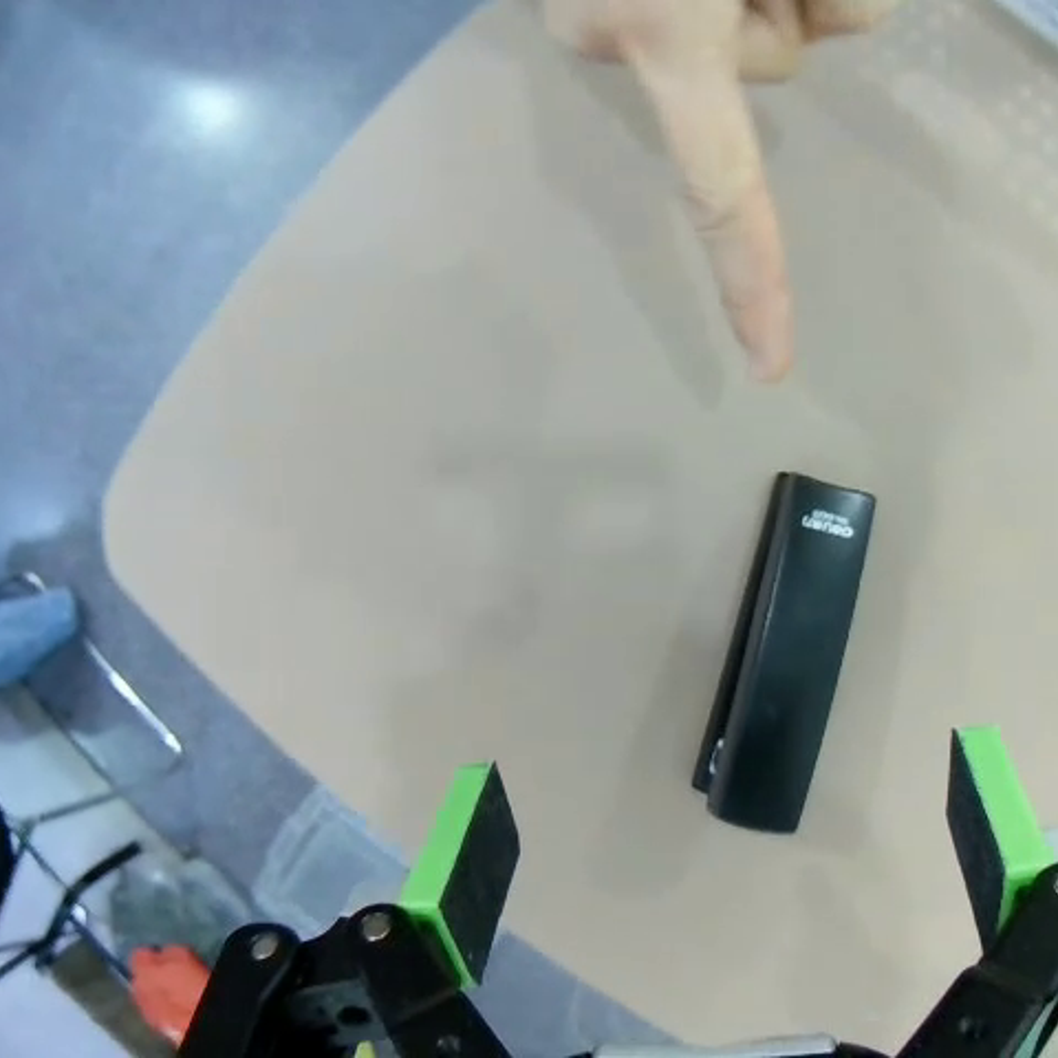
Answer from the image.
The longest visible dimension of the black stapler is 11 centimetres.
